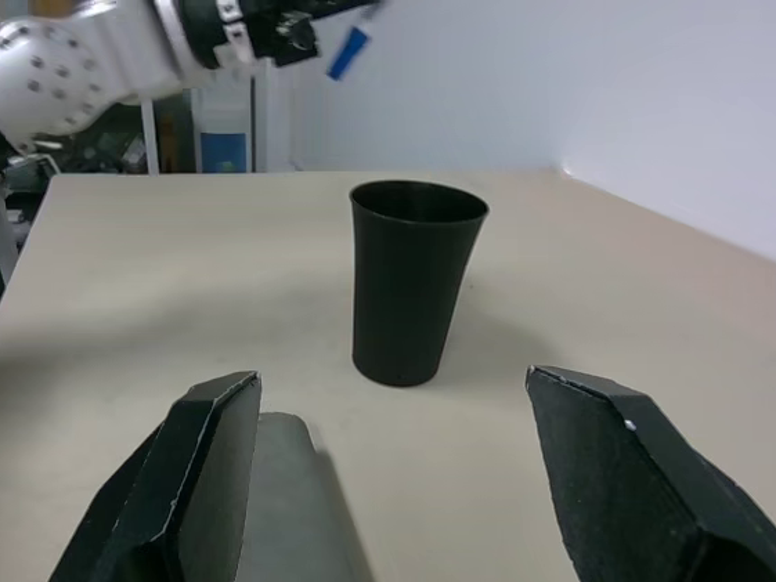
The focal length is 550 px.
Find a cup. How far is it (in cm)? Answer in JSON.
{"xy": [417, 282], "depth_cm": 30.6}
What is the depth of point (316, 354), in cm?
37.1
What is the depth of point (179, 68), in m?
0.303
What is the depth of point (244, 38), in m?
0.296
